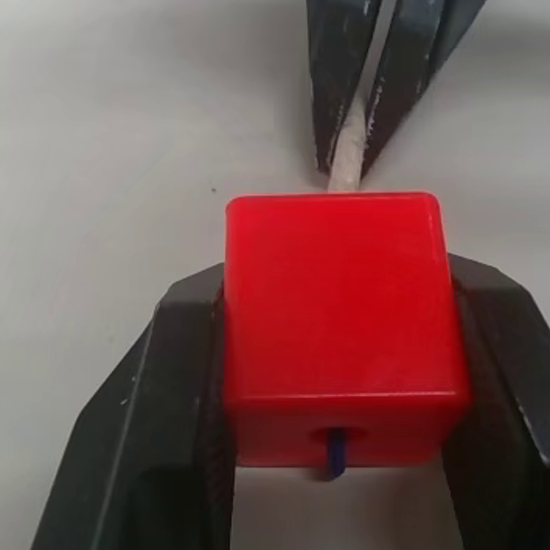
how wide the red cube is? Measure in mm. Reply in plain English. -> Side to side, the width of the red cube is about 27 mm.
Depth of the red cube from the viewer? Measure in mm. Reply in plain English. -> The distance between the lens and the red cube is 74 mm.
